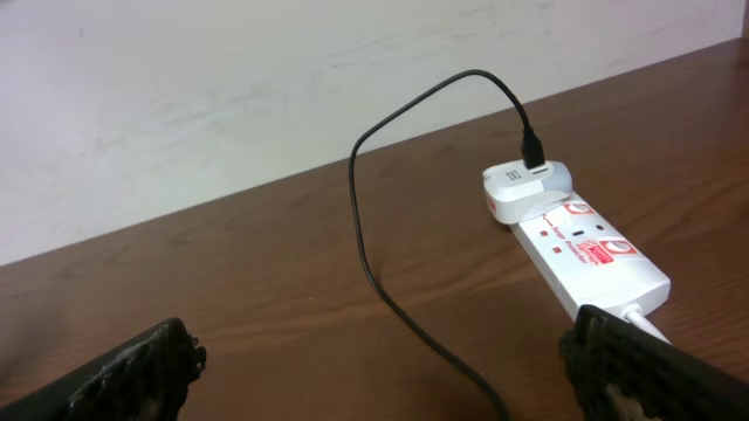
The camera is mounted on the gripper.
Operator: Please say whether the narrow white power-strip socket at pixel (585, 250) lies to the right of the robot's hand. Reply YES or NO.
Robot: YES
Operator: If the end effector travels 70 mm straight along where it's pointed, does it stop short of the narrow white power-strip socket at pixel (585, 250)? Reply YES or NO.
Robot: YES
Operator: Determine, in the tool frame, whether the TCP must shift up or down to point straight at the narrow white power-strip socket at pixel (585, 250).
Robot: down
